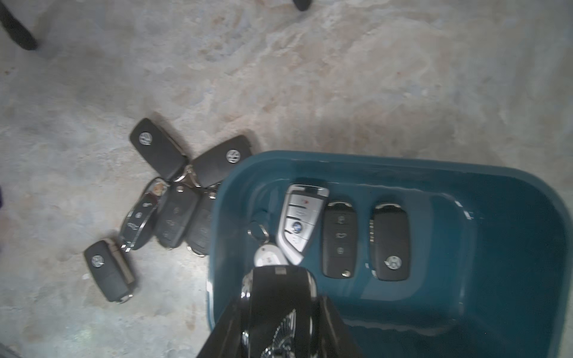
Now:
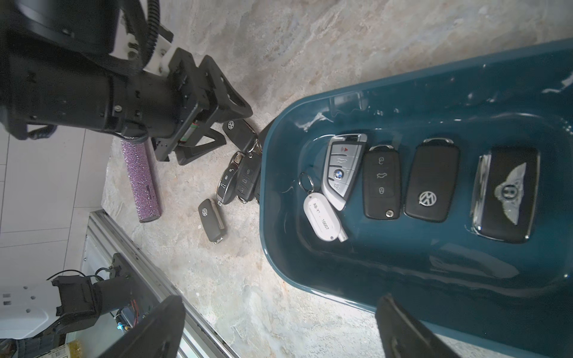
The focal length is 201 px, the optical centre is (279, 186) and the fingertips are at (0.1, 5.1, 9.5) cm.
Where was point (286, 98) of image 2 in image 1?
[231, 119]
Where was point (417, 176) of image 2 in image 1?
[382, 241]
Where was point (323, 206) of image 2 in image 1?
[278, 262]
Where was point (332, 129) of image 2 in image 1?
[289, 174]
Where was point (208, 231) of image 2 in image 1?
[105, 286]
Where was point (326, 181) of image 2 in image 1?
[282, 233]
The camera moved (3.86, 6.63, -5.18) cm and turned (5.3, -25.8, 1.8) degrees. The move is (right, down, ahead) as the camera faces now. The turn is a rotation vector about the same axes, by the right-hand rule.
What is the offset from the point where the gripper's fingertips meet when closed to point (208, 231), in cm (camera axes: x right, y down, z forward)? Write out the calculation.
Same point in image 1: (105, 286)
Lens distortion: small
Corrected for the turn = (105, 286) rotated by (-5.3, 25.8, -1.8) degrees = (223, 288)
Shift in y = 288 - 231 = 57 px
Pixels from centre = 288 - 186 = 102 px
Depth = (focal length * move down - pixels from centre * move ahead) / shift = (201 * 6.63 - 102 * (-5.18)) / 57 = (1332.63 - (-528.36)) / 57 = 1860.99 / 57 = 32.6 cm
Right of the camera ≈ -11.4 cm
Down from the camera ≈ 6.8 cm
From the fingertips = (right, down, depth) - fingertips = (-11.4, 6.8, 32.6) - (0.1, 5.1, 9.5) = (-11.5, 1.7, 23.1) cm
Is that point where the fingertips would close? no
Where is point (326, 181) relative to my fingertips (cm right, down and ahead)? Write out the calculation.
Same point in image 1: (282, 233)
Lens distortion: small
Corrected for the turn = (282, 233) rotated by (-5.3, 25.8, -1.8) degrees = (384, 259)
Shift in y = 259 - 181 = 78 px
Pixels from centre = 259 - 186 = 73 px
Depth = (focal length * move down - pixels from centre * move ahead) / shift = (201 * 6.63 - 73 * (-5.18)) / 78 = (1332.63 - (-378.14)) / 78 = 1710.77 / 78 = 21.9 cm
Right of the camera = (x - centre x) * depth / focal length = (326 - 279) * 21.9 / 201 = 5.1 cm
Down from the camera = (y - centre y) * depth / focal length = (181 - 186) * 21.9 / 201 = -0.5 cm
From the fingertips = (right, down, depth) - fingertips = (5.1, -0.5, 21.9) - (0.1, 5.1, 9.5) = (5.0, -5.6, 12.4) cm
Is that point where the fingertips would close? no
